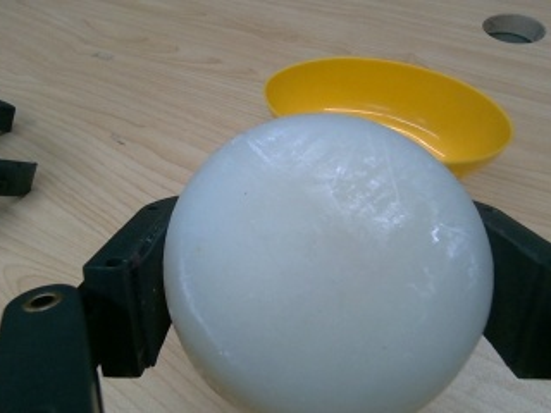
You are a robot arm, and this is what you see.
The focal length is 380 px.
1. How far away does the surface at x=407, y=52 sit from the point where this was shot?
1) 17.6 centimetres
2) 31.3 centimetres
2
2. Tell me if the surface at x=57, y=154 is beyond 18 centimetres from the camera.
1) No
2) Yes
2
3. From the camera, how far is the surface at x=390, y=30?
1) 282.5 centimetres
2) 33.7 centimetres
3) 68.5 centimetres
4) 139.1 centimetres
2
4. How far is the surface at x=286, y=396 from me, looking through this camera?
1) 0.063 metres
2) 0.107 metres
1
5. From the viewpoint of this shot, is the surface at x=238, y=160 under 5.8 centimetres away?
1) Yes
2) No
2
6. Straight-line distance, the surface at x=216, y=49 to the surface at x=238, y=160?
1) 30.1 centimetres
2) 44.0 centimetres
1
